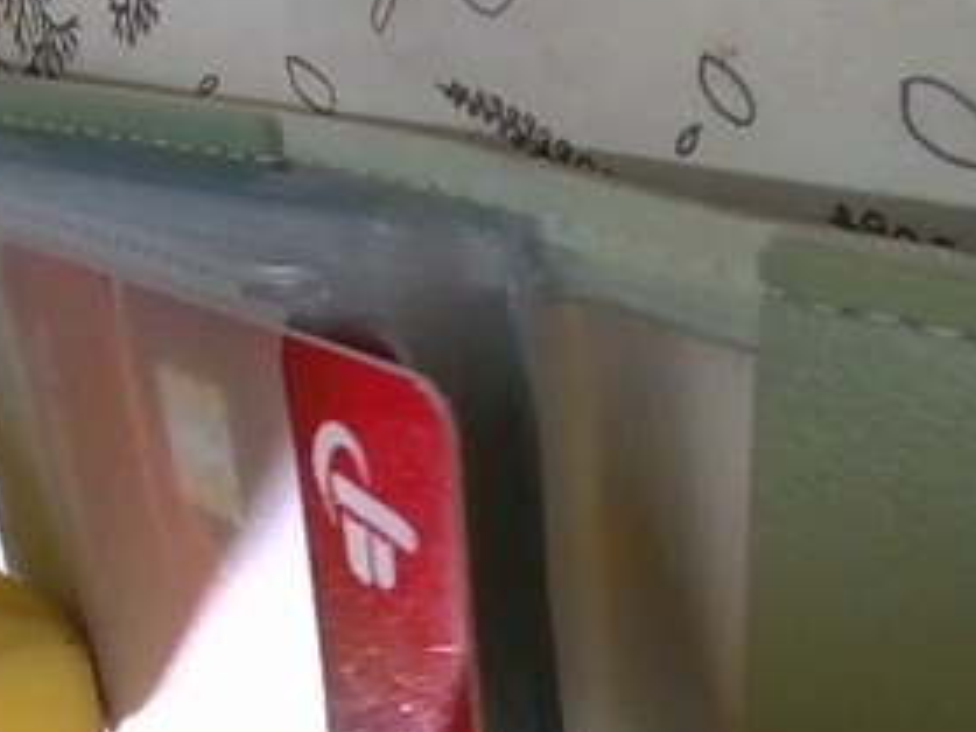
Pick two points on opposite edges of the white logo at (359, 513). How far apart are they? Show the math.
Real span ≈ 1.0 cm
Endpoints: (313, 439), (397, 573)
Span in pixels = √((397 − 313)² + (573 − 439)²) = 158 px
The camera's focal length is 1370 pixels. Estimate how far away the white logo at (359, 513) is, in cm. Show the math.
Depth = focal length × real span ÷ span in pixels = 1370 × 1.0 ÷ 158 = 8.7 cm
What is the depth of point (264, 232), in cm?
9.5
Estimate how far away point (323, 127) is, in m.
0.100
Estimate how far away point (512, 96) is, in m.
0.088
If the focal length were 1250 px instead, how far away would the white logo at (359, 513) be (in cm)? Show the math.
Depth = focal length × real span ÷ span in pixels = 1250 × 1.0 ÷ 158 = 7.9 cm
